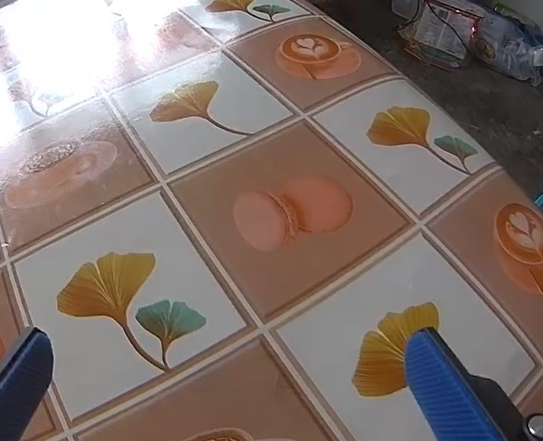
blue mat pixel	not in the image
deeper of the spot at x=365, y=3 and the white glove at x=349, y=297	not in the image
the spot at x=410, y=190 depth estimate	23.5 cm
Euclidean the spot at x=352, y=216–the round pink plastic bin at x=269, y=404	round pink plastic bin not visible
